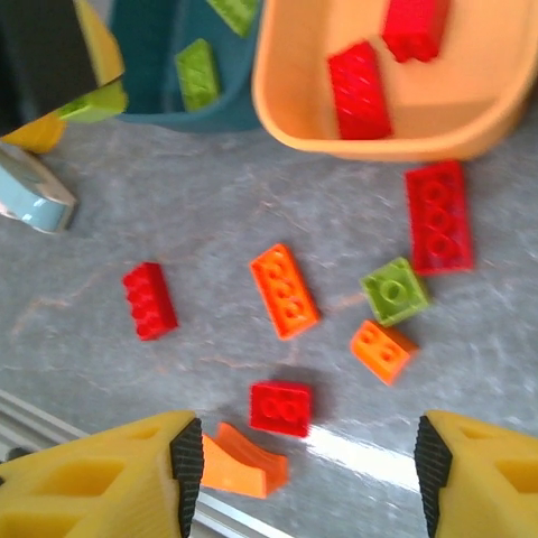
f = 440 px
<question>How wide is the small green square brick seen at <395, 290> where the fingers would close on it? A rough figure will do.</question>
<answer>3 centimeters</answer>
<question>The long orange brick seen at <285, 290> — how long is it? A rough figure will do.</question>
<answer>7 centimeters</answer>
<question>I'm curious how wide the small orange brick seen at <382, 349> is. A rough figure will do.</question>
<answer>4 centimeters</answer>
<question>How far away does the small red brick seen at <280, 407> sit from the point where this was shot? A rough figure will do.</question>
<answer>30 centimeters</answer>
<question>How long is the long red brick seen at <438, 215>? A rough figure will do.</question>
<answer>6 centimeters</answer>
